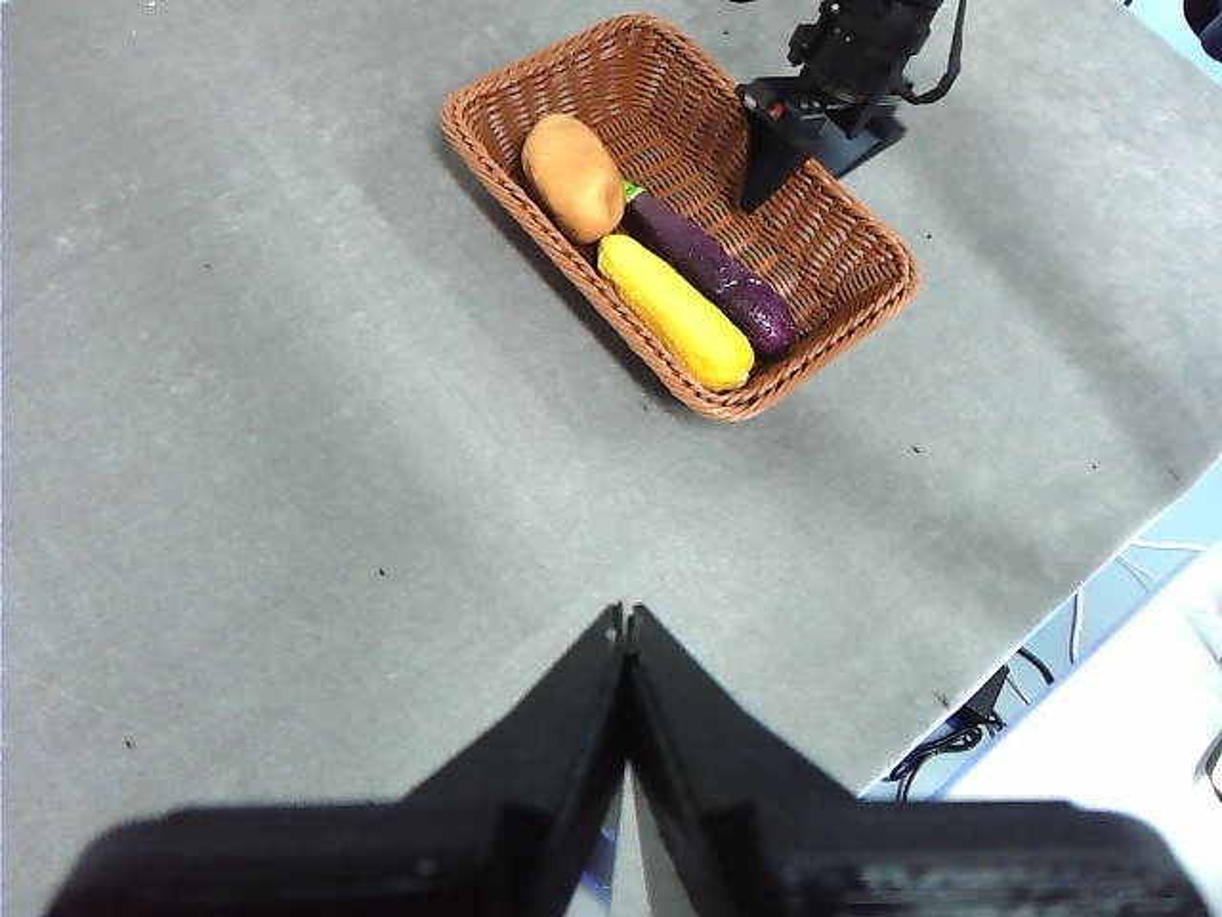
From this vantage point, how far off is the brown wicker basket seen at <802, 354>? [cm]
51.9cm

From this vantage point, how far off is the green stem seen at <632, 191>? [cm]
59.3cm

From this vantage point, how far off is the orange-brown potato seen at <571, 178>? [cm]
56.6cm

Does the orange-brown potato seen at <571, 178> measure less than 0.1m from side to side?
yes

